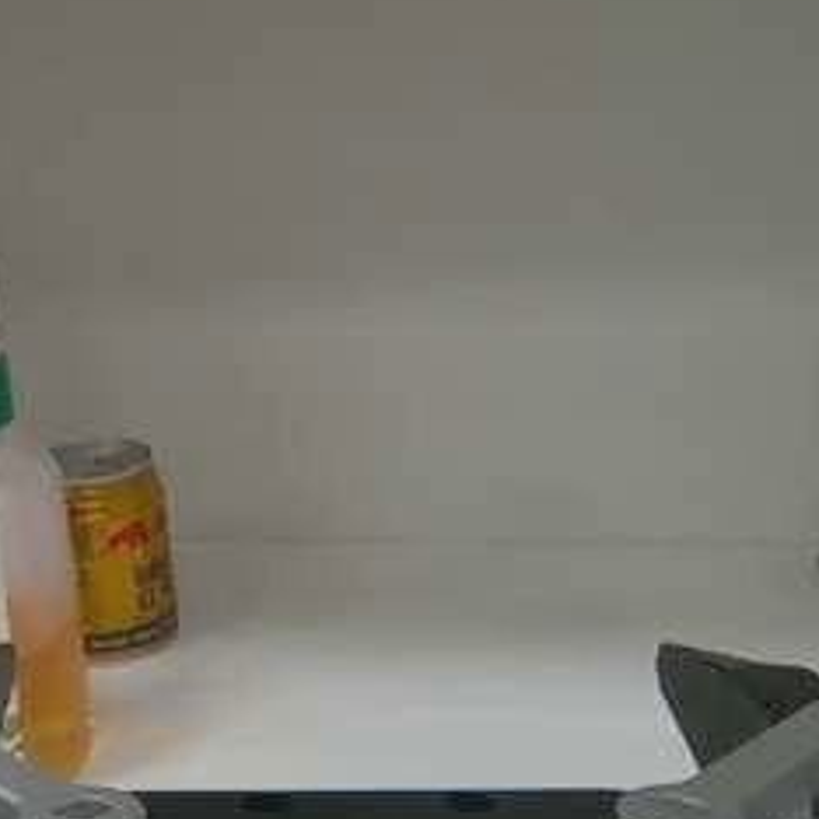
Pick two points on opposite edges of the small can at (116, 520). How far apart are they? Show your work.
True span ≈ 9.7 cm
Opposite edges: (104, 442), (138, 649)
Apparent span = √((138 - 104)² + (649 - 442)²) = 210 px
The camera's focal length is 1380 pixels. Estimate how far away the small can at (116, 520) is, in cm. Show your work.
Depth = focal length · true span / apparent span = 1380 · 9.7 / 210 = 63.7 cm
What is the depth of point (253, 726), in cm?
57.2
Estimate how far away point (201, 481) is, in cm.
76.3
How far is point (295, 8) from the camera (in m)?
0.68
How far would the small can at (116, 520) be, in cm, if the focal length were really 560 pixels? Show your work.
Depth = focal length · true span / apparent span = 560 · 9.7 / 210 = 25.9 cm
